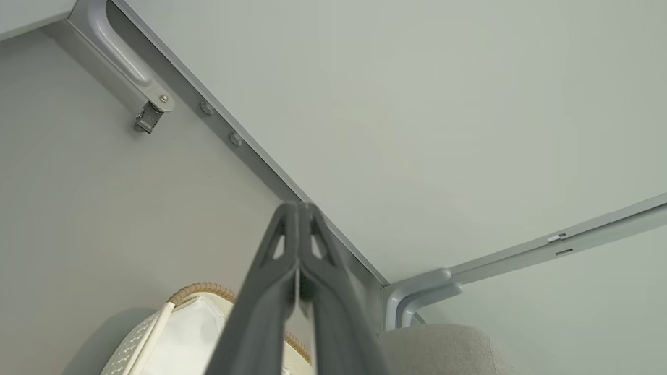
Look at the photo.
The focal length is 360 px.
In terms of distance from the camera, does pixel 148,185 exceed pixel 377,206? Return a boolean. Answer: False
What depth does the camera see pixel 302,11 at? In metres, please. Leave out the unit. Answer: 0.583
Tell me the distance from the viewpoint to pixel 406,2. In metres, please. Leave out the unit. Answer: 0.561
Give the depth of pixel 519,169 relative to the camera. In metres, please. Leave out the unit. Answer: 0.720
